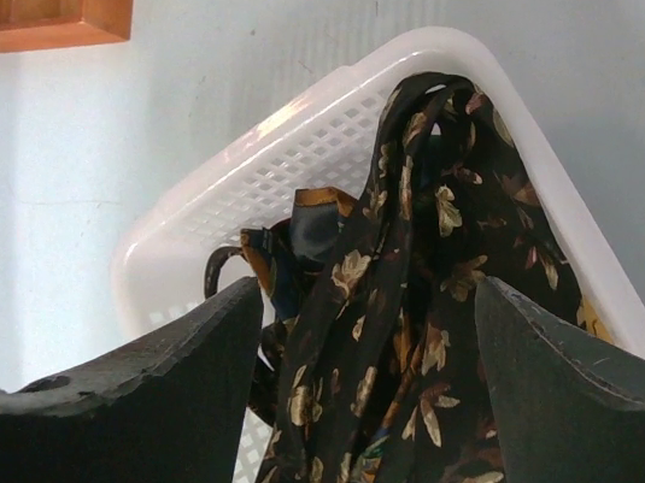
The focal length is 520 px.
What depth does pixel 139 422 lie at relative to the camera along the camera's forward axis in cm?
7.4

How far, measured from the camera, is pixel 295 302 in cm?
32.0

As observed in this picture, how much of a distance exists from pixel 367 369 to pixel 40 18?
439mm

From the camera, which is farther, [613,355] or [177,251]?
[177,251]

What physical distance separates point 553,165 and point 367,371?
13.4 cm

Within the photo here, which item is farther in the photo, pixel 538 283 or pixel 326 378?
pixel 326 378

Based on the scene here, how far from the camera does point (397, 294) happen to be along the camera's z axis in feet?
0.83

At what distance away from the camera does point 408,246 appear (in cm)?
24.5

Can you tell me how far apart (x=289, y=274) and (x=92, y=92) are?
29.5 cm

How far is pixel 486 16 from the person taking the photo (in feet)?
1.06

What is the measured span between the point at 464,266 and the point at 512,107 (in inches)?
3.22

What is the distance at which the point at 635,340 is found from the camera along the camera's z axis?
0.655 ft

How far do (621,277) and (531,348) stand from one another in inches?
5.51

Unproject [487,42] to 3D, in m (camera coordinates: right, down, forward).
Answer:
(0.107, -0.129, 0.324)

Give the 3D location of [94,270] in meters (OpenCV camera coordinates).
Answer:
(-0.206, 0.026, 0.493)

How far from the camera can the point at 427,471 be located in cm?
22.8

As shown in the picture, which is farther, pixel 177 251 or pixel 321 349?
pixel 177 251

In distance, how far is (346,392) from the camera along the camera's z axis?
0.28m

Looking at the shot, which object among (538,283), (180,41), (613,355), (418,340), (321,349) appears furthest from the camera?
(180,41)

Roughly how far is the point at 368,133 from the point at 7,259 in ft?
1.43

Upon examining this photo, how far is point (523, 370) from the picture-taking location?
9.7cm

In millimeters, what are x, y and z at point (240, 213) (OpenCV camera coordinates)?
(-50, -18, 331)

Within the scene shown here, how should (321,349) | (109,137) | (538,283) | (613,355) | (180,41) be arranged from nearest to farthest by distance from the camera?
(613,355)
(538,283)
(321,349)
(180,41)
(109,137)
